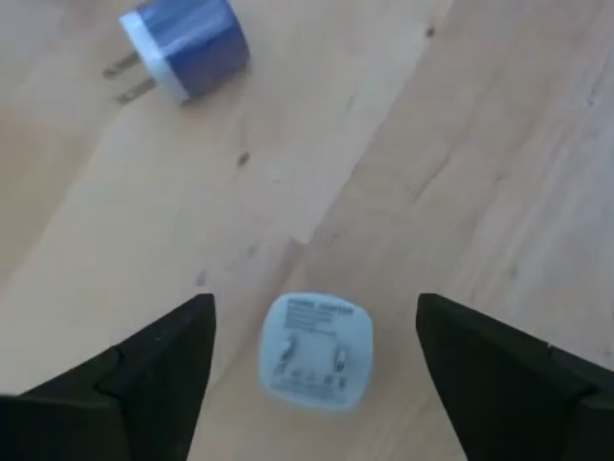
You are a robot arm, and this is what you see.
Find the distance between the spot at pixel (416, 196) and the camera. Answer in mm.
Around 147 mm
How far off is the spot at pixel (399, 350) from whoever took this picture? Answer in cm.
Around 13.9 cm
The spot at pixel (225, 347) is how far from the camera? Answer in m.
Around 0.141 m
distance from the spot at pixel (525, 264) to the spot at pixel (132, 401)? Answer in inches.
Around 5.1 in
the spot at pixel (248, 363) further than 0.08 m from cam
Yes
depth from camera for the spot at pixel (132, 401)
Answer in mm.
Around 58 mm
